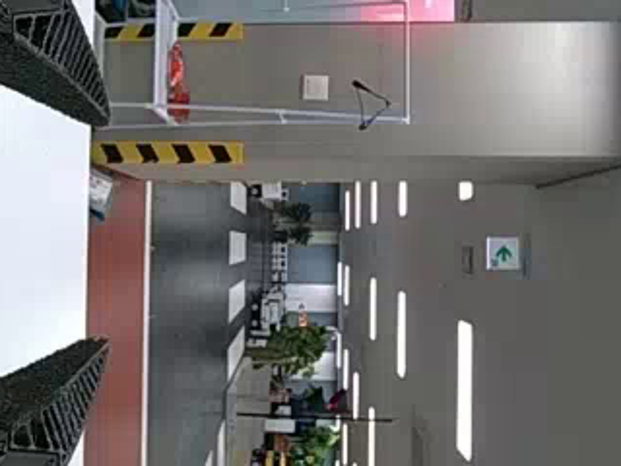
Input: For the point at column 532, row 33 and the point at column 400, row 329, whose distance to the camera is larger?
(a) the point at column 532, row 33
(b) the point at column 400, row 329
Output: b
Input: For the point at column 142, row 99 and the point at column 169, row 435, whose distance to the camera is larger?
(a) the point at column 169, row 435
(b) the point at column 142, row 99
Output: a
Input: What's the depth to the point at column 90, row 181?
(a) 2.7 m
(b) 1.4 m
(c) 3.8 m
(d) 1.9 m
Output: d
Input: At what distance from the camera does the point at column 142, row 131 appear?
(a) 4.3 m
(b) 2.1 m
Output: b
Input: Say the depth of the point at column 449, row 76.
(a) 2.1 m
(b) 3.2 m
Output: a
